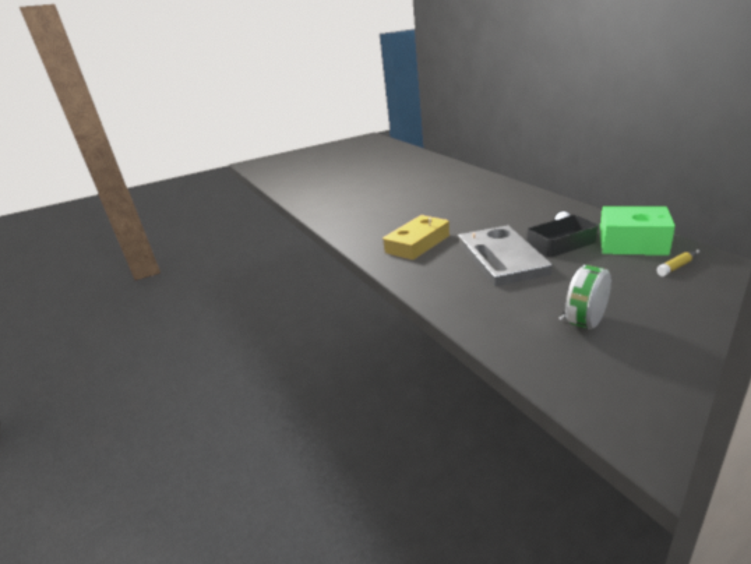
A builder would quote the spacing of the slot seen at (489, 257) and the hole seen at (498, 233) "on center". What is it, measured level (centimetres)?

Approx. 10.1 cm

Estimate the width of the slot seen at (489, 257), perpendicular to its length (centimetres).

Approx. 2.3 cm

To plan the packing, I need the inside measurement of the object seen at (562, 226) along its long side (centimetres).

Approx. 11.0 cm

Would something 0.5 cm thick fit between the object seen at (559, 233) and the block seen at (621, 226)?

Yes

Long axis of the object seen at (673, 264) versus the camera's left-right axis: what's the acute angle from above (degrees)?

Approx. 32 degrees

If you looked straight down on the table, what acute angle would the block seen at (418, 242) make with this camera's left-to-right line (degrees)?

Approx. 50 degrees

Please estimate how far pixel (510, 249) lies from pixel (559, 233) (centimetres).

Approx. 13.9 cm

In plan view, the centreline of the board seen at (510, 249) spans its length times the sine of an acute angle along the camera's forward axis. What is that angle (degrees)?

Approx. 79 degrees

